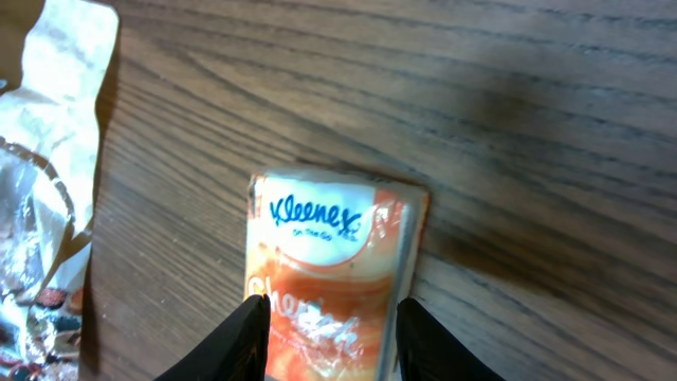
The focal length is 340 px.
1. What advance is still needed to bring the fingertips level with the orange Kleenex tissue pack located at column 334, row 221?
1.0 centimetres.
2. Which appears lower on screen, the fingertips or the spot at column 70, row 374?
The spot at column 70, row 374.
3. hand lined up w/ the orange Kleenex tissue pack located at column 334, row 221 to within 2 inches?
Yep.
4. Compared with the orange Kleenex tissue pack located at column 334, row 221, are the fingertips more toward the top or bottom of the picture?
Bottom.
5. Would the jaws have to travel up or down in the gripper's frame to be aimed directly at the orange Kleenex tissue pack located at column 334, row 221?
Up.
